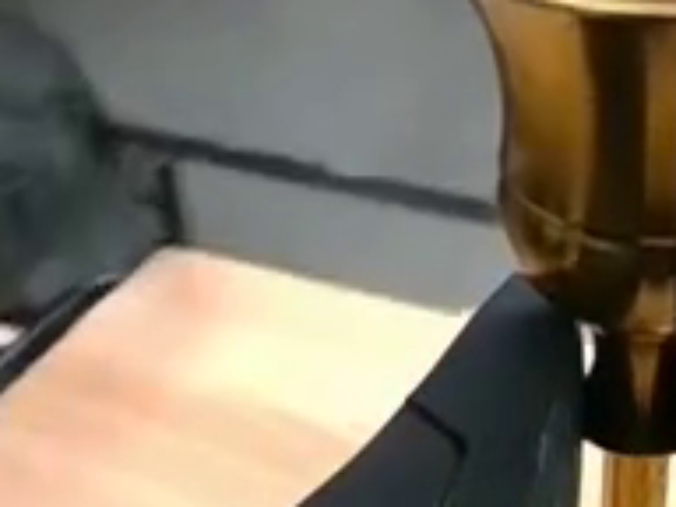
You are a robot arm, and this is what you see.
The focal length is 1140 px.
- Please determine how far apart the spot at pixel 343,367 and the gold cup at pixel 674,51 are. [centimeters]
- 23.8 centimeters
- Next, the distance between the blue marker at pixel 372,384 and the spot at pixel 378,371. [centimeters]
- I'd need a view that shows the blue marker, and this one doesn't.
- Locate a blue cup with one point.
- No blue cup in view, so I can't say.
